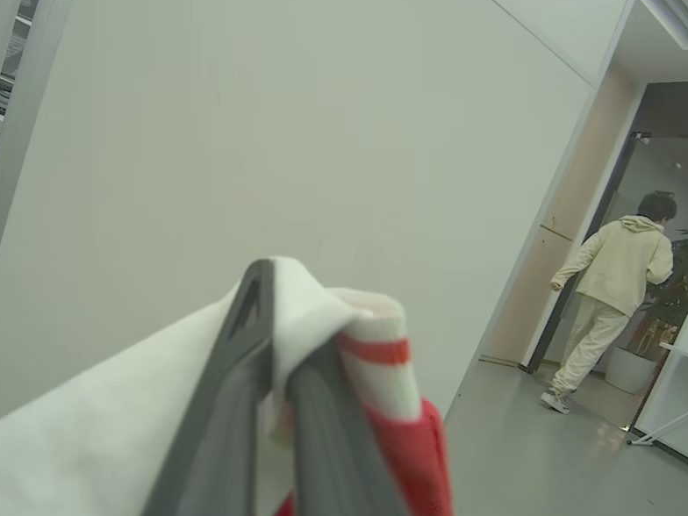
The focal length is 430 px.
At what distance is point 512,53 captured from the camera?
92.2 cm

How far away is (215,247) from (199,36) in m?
0.31

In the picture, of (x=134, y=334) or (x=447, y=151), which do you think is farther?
(x=447, y=151)

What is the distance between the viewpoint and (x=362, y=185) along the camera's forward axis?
802 mm

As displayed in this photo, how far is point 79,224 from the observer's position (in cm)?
54.3

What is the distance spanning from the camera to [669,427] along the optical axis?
130.68 inches

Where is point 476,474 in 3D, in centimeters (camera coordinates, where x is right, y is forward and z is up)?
(57.0, 206.2, -94.7)

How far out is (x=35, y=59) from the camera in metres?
0.46

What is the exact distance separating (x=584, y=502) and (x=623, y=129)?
3151 millimetres

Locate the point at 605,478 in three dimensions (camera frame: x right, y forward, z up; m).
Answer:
(1.347, 2.550, -1.153)

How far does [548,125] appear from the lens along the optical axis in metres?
1.06

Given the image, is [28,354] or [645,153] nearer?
[28,354]

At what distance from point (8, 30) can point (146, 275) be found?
36.8cm

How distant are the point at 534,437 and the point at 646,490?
0.57m

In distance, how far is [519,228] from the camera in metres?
1.11

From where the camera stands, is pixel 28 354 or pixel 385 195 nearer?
pixel 28 354

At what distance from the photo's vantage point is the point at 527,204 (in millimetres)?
1099
